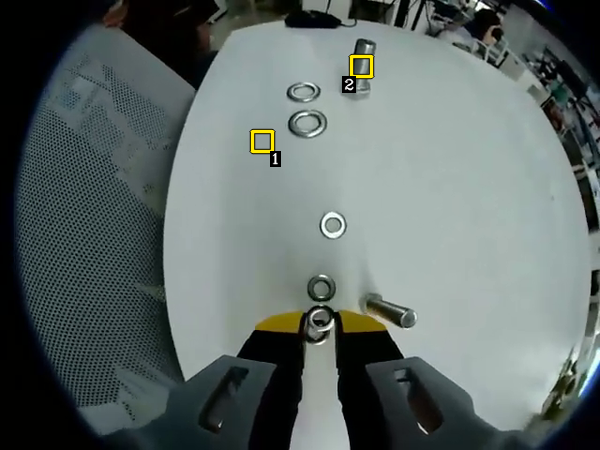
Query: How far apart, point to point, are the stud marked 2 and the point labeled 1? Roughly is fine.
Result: About 0.12m
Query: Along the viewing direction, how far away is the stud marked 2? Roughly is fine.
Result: About 0.14m
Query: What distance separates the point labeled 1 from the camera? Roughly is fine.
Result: About 0.16m
